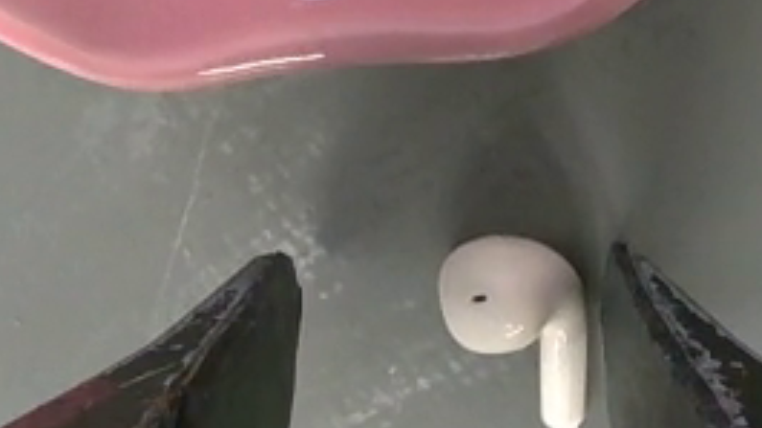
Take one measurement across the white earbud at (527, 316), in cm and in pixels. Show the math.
Physical size ≈ 2.4 cm
Edge pixels: (458, 251), (586, 371)
Apparent size = √((586 − 458)² + (371 − 251)²) = 175 px
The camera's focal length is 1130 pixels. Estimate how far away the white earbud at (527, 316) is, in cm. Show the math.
Depth = focal length × physical size / apparent size = 1130 × 2.4 / 175 = 15.5 cm
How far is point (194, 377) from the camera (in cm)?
9.9
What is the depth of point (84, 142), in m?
0.160
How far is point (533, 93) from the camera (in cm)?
14.4
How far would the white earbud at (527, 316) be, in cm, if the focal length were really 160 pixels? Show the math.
Depth = focal length × physical size / apparent size = 160 × 2.4 / 175 = 2.2 cm
